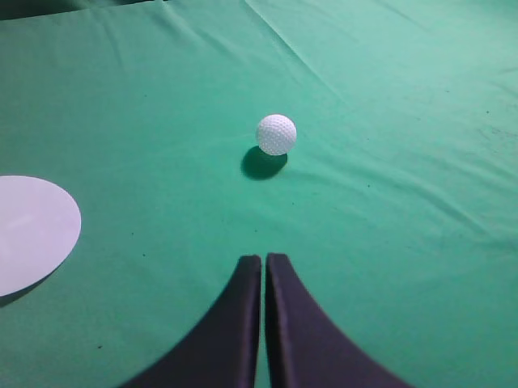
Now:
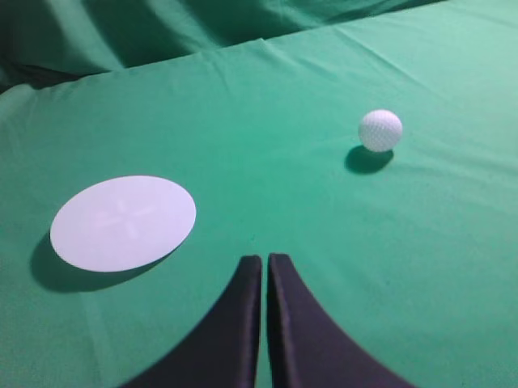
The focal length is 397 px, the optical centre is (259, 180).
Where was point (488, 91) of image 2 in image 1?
[376, 92]
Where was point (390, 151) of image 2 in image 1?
[284, 155]
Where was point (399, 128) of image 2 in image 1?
[293, 134]
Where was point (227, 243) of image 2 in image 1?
[115, 260]
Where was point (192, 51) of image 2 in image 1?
[80, 6]
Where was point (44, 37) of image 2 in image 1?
out of view
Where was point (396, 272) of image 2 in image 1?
hidden
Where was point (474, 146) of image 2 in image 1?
[358, 153]
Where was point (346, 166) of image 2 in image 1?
[241, 170]
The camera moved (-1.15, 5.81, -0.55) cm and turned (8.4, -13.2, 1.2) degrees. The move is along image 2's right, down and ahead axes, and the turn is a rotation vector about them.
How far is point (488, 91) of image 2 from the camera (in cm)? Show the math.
Same point in image 1: (376, 92)
Lens distortion: small
Without the rotation = (376, 92) rotated by (-8.4, 13.2, -1.2) degrees = (479, 142)
Parallax in y = 142 - 91 = 51 px
Pixels from centre = 142 - 180 = -38 px
Depth = (focal length * move down - pixels from centre * move ahead) / parallax = (397 * 5.81 - (-38) * (-0.55)) / 51 = (2306.57 - 20.9) / 51 = 2285.67 / 51 = 44.8 cm
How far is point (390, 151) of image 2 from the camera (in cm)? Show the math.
Same point in image 1: (284, 155)
Lens distortion: small
Without the rotation = (284, 155) rotated by (-8.4, 13.2, -1.2) degrees = (379, 212)
Parallax in y = 212 - 151 = 61 px
Pixels from centre = 212 - 180 = 32 px
Depth = (focal length * move down - pixels from centre * move ahead) / parallax = (397 * 5.81 - 32 * (-0.55)) / 61 = (2306.57 - (-17.6)) / 61 = 2324.17 / 61 = 38.1 cm
